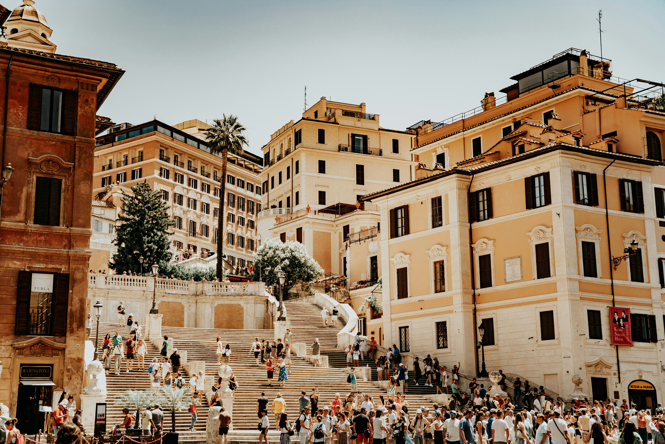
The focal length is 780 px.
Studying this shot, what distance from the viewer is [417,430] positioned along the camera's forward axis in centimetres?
2375

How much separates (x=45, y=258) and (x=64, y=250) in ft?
2.53

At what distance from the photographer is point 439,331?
1624 inches

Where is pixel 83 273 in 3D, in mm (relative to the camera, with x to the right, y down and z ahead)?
(-9635, 1995, 30000)

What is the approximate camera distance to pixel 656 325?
38250 mm

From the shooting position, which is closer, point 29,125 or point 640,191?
point 29,125

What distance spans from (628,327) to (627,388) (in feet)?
9.59

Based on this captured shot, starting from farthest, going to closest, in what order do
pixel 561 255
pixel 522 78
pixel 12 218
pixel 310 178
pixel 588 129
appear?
1. pixel 310 178
2. pixel 522 78
3. pixel 588 129
4. pixel 561 255
5. pixel 12 218

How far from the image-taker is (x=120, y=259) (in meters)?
60.8

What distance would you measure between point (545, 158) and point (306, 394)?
16.4m

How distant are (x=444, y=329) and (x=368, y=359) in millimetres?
4489

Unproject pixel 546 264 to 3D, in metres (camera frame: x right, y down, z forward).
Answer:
(10.36, 2.03, 37.50)

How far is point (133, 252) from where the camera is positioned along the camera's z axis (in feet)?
201

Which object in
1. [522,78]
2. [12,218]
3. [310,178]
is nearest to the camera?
[12,218]

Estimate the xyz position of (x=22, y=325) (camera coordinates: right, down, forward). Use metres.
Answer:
(-11.44, 3.83, 28.62)

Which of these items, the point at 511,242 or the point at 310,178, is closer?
the point at 511,242

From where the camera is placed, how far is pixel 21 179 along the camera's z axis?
29.8m

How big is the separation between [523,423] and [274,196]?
2334 inches

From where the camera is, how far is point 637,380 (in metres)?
36.8

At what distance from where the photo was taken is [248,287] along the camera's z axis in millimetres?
52688

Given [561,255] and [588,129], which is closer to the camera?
[561,255]

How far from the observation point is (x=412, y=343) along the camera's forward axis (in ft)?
140

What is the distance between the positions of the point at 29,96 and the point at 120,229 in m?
32.6
